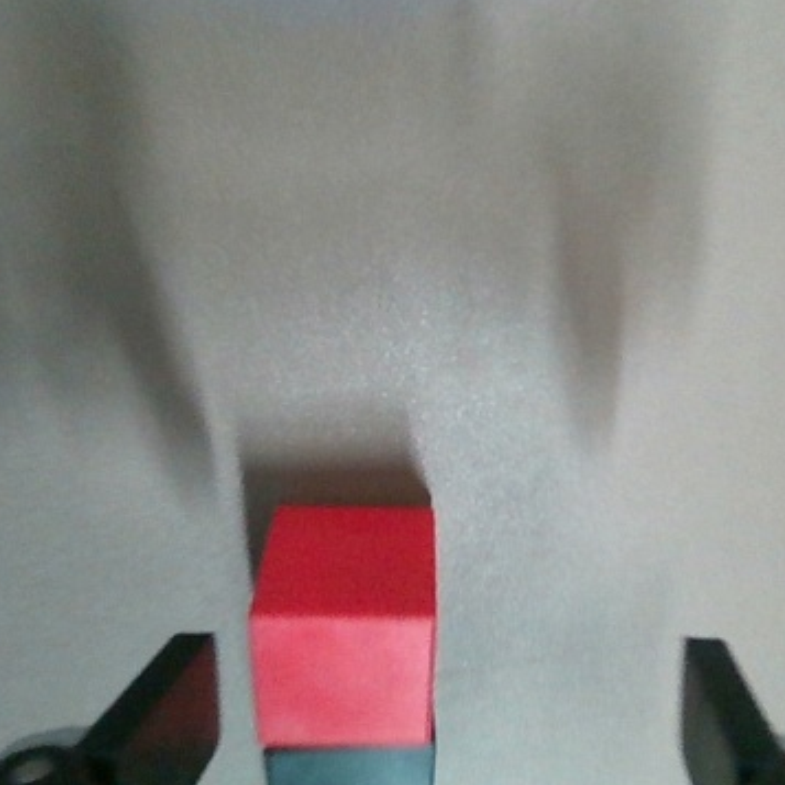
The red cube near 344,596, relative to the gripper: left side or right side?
Left
